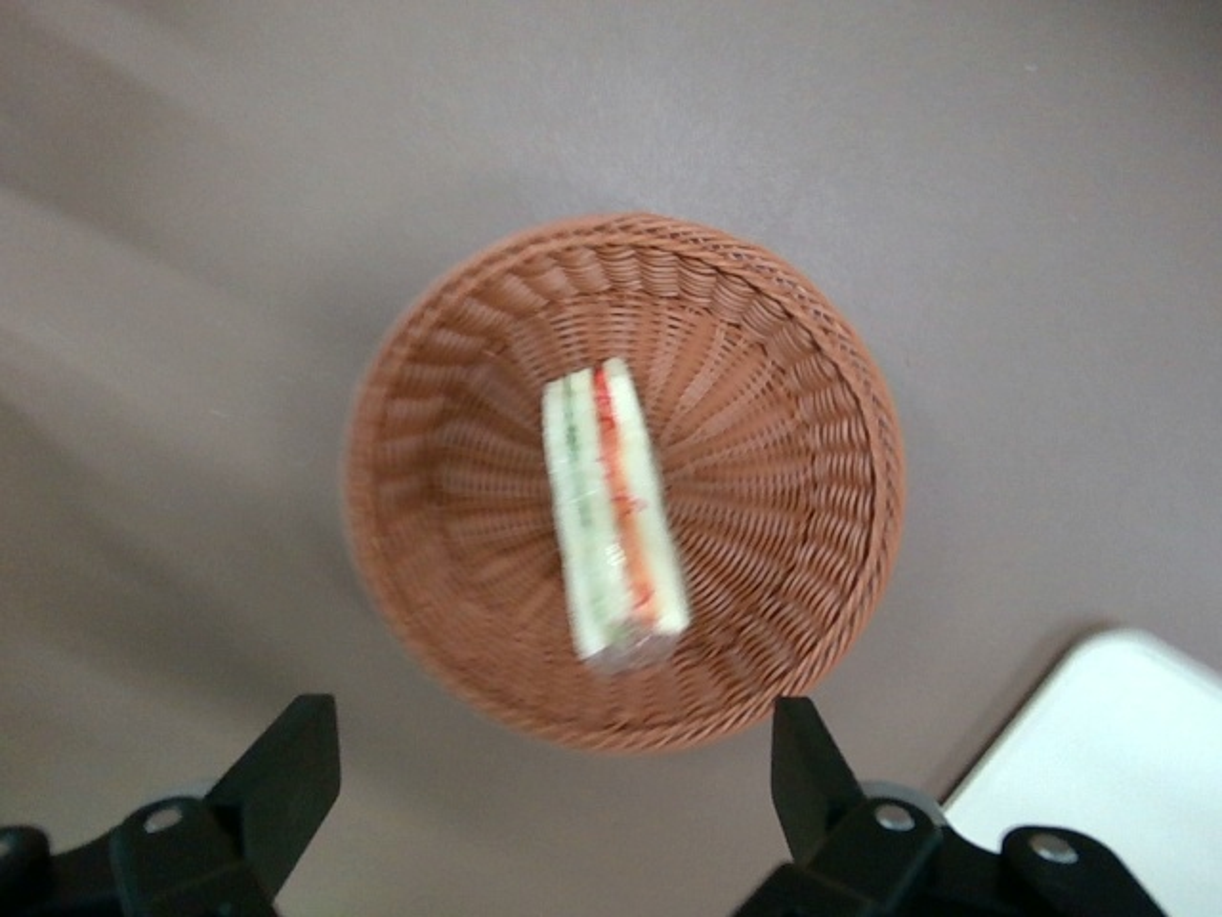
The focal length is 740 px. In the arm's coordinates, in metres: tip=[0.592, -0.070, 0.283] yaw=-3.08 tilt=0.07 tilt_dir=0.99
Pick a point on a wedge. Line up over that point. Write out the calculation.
Wedge: at (615, 516)
Spot straight below the gripper: (605, 487)
Error right in the picture ≈ 0.004 m
Error up in the picture ≈ -0.012 m
Picture right, in the arm's axes = (cos(yaw), sin(yaw)) = (cos(-3.08), sin(-3.08)) = (-0.998, -0.062)
Picture up, in the arm's axes = (-sin(yaw), cos(yaw)) = (0.062, -0.998)
Move = error right · picture right + error up · picture up = 0.004 · (-0.998, -0.062) + (-0.012) · (0.062, -0.998) = (-0.005, 0.012) m
Goal = tip + move = (0.592, -0.070) + (-0.005, 0.012) = (0.587, -0.058) m
Distance to move = √((-0.005)² + 0.012²) = 0.013 m
Lined up already (within 0.02 m)? 0.013 < 0.02, so yes
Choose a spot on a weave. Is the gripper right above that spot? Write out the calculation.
Weave: at (800, 476)
Spot straight below the gripper: (605, 487)
Error right in the picture ≈ 0.107 m
Error up in the picture ≈ -0.014 m
Picture right, in the arm's axes = (cos(yaw), sin(yaw)) = (cos(-3.08), sin(-3.08)) = (-0.998, -0.062)
Picture up, in the arm's axes = (-sin(yaw), cos(yaw)) = (0.062, -0.998)
Move = error right · picture right + error up · picture up = 0.107 · (-0.998, -0.062) + (-0.014) · (0.062, -0.998) = (-0.108, 0.007) m
Goal = tip + move = (0.592, -0.070) + (-0.108, 0.007) = (0.484, -0.063) m
Distance to move = √((-0.108)² + 0.007²) = 0.108 m
Lined up (within 0.02 m)? 0.108 ≥ 0.02, so no
